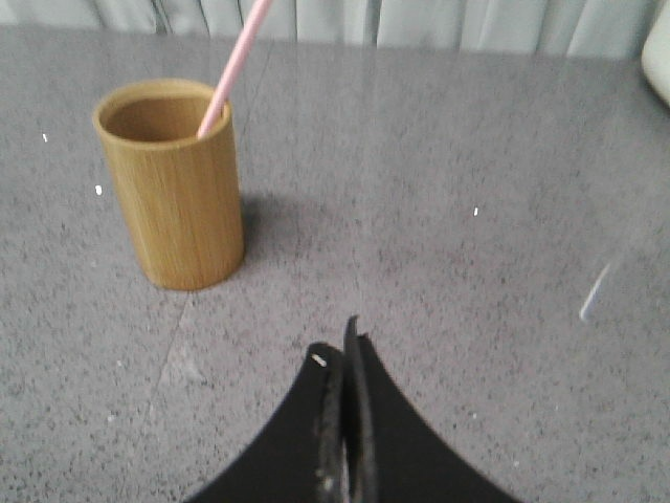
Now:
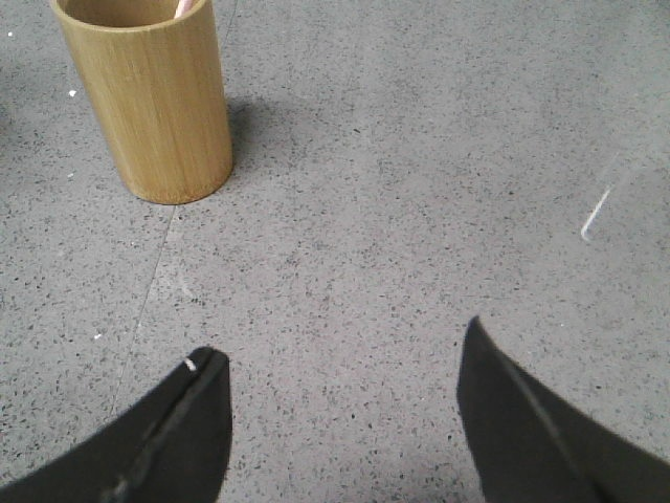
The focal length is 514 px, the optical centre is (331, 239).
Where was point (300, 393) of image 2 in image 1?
hidden
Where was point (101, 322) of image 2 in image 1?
[114, 404]
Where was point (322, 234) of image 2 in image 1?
[326, 318]
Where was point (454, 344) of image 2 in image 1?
[454, 426]
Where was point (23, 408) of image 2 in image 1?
[37, 489]
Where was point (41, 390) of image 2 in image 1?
[55, 471]
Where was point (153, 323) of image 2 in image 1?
[164, 405]
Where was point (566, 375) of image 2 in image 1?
[564, 458]
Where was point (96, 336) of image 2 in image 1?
[110, 418]
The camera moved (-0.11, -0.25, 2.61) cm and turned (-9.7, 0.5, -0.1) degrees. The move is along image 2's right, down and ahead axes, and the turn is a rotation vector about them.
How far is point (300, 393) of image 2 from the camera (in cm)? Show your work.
Match in image 1: hidden, so can't triangulate
Estimated depth ≈ 28.2 cm
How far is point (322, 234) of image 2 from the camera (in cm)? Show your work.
Match in image 1: (326, 318)
Lens distortion: small
Corrected for the turn = (326, 318) rotated by (9.7, -0.5, 0.1) degrees = (322, 230)
Disparity in y = 230 - 234 = -4 px, too small to triangulate
Estimated depth ≈ 34.7 cm
